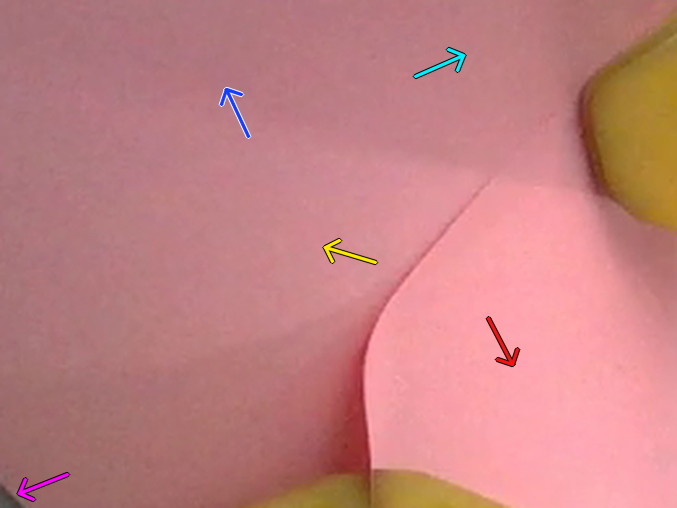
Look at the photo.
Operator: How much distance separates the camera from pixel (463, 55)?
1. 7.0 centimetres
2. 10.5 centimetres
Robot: 2.
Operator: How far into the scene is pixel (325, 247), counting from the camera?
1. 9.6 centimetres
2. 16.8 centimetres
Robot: 1.
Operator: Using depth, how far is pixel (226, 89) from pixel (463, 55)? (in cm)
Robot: 2.8 centimetres
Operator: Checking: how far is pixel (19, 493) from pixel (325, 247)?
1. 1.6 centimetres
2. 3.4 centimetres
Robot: 2.
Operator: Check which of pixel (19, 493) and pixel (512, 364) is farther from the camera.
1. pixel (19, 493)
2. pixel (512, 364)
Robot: 2.
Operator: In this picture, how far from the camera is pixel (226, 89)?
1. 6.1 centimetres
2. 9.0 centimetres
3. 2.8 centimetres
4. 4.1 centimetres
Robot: 2.
